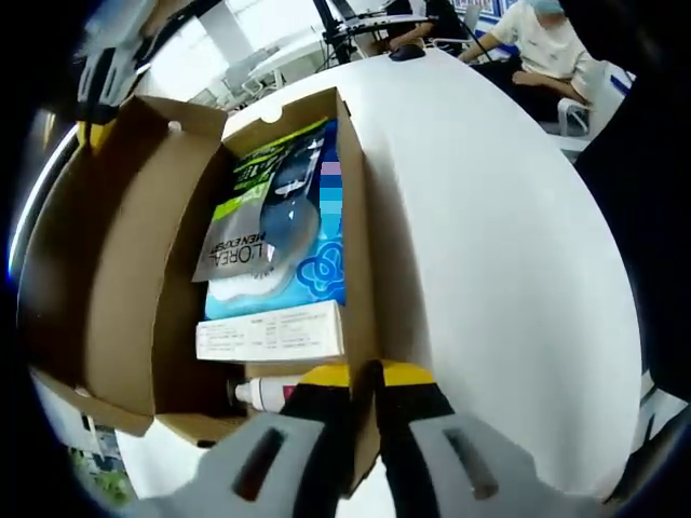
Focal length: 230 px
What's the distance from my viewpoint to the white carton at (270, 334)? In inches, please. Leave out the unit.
4.8

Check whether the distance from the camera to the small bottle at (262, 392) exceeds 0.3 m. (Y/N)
N

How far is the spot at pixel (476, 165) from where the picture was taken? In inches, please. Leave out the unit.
7.7

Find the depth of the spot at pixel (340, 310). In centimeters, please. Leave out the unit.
12.1

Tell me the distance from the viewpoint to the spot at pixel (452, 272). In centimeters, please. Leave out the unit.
16.1

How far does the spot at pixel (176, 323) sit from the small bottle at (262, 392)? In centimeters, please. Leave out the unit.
9.5

